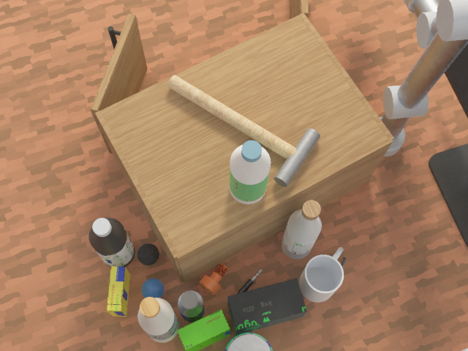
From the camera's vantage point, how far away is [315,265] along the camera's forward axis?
1.20 metres

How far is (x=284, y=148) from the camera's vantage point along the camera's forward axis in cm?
106.0

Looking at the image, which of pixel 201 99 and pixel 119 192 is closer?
pixel 201 99

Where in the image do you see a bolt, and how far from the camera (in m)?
[213, 280], 1.167 m

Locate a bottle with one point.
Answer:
(302, 230)

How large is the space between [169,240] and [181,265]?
6.9 cm

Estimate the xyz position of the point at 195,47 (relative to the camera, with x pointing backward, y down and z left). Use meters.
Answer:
(-1.393, -0.287, 0.086)

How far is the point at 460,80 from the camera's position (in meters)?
1.23

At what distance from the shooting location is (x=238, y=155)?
3.070 feet

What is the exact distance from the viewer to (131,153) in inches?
42.49

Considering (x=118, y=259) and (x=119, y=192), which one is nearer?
(x=118, y=259)

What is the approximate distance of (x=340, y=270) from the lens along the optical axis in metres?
1.13

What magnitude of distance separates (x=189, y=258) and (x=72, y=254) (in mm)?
294

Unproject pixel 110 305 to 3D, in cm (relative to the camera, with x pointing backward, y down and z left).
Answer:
(-111.5, 23.4, 22.3)

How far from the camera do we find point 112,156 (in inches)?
50.99

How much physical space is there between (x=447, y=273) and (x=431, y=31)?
0.48 m

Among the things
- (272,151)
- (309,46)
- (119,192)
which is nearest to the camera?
(272,151)

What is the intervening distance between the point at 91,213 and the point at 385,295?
60.3cm

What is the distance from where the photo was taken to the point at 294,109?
43.89 inches
